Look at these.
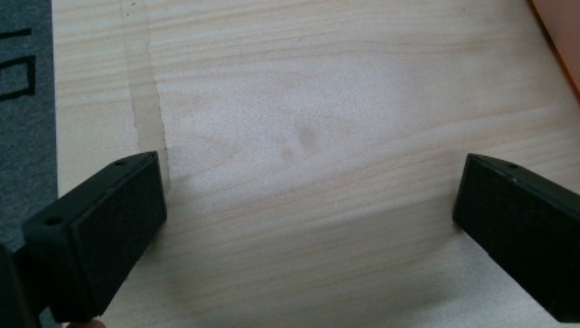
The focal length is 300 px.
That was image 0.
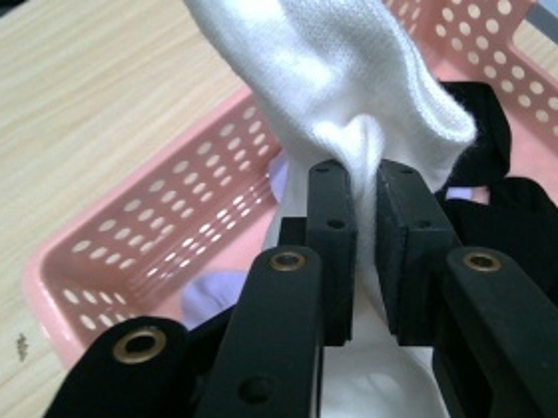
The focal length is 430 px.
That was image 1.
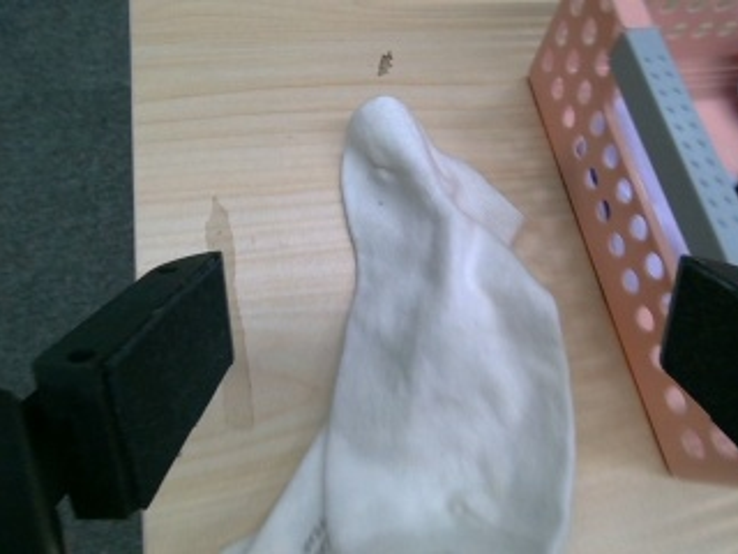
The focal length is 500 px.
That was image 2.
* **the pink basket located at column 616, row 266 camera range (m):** 0.189
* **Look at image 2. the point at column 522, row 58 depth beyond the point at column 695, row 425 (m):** 0.086
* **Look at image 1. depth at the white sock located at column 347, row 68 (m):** 0.109
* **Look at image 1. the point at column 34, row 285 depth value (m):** 0.204
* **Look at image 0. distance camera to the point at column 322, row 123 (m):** 0.105
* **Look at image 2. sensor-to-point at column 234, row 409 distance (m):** 0.180
